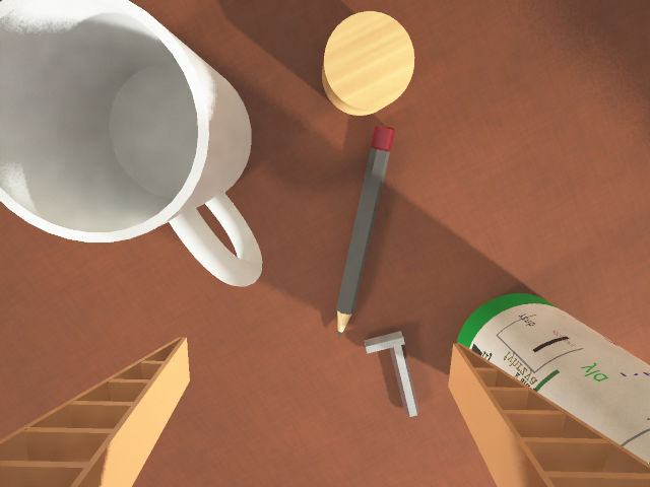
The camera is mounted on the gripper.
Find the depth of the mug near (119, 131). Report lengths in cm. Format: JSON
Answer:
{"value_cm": 18.2}
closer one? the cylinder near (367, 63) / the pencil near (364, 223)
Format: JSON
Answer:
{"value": "cylinder"}
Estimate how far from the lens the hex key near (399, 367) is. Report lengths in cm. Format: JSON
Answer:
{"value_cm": 21.3}
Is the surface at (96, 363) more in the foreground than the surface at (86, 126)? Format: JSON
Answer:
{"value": false}
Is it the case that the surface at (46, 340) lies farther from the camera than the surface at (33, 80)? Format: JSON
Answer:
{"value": true}
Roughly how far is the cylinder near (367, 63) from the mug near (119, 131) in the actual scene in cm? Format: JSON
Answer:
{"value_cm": 11.7}
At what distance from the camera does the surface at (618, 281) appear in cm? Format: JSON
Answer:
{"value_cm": 21.4}
